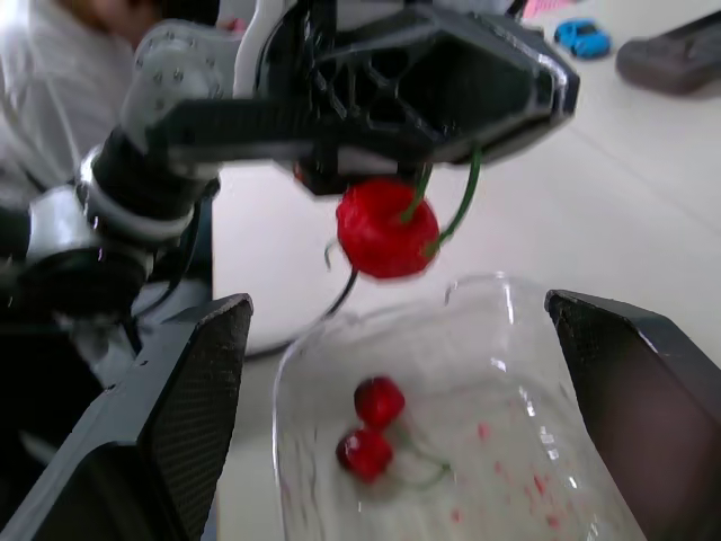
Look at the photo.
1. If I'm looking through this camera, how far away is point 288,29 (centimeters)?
12.3
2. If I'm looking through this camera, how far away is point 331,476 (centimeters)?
26.8
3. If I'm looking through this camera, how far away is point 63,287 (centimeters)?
25.7
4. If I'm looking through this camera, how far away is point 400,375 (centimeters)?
30.2
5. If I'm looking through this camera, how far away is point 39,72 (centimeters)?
70.3
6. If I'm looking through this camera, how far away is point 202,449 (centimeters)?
7.0
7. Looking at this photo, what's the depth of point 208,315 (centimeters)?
7.9
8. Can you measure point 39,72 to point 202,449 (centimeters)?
86.9
